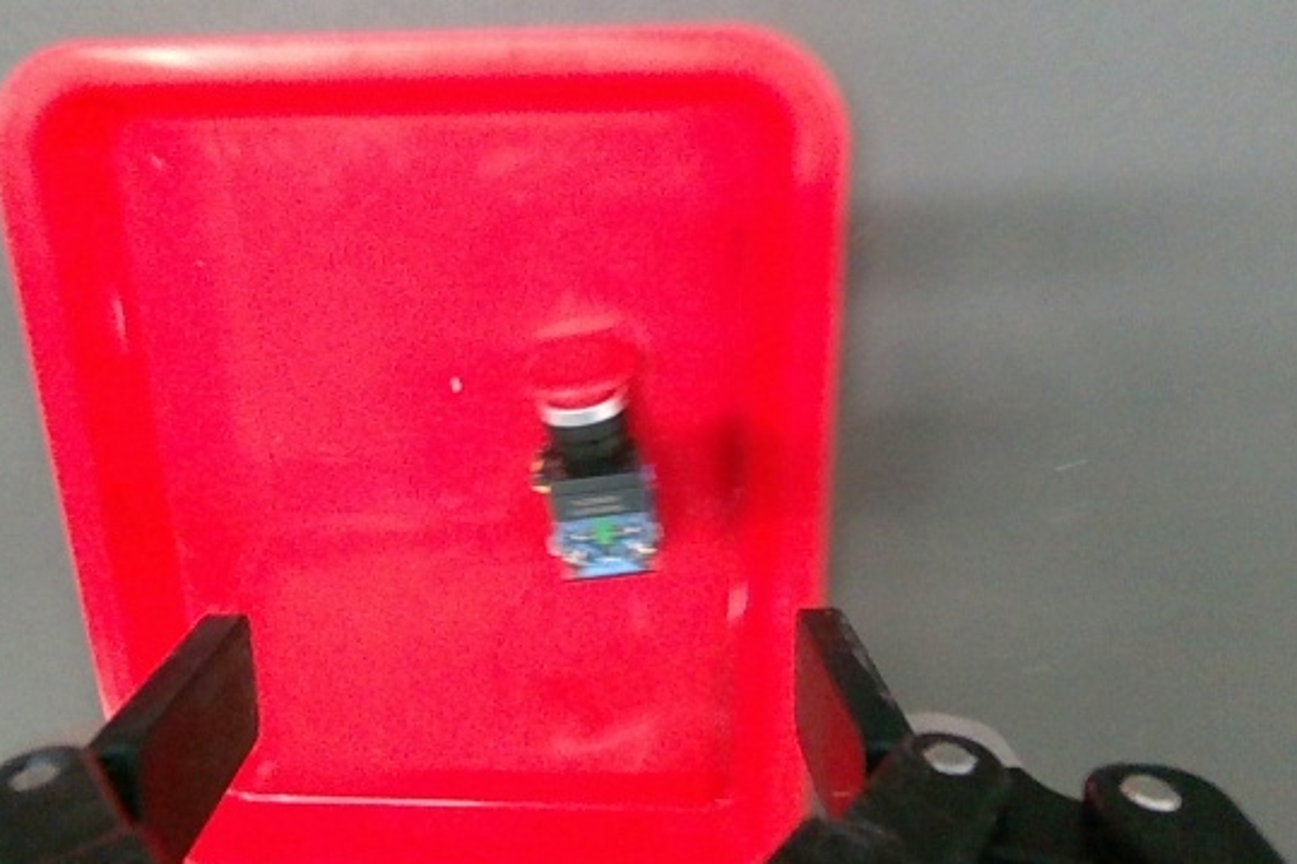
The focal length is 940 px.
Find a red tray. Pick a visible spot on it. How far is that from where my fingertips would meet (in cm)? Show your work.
Where the fingertips would meet: at (528, 673), depth ≈ 16.4 cm
Red tray: at (292, 335), depth ≈ 33.0 cm
Forward = object depth − fingertip depth = 33.0 − 16.4 = 16.6 cm
Right of the fingertips ≈ -9.4 cm
Down from the fingertips ≈ -5.7 cm
Total distance = √(forward² + right² + down²) = √(16.6² + (-9.4)² + (-5.7)²) = 19.9 cm
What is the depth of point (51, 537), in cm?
36.1
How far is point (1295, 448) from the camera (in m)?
0.327
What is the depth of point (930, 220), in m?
0.309
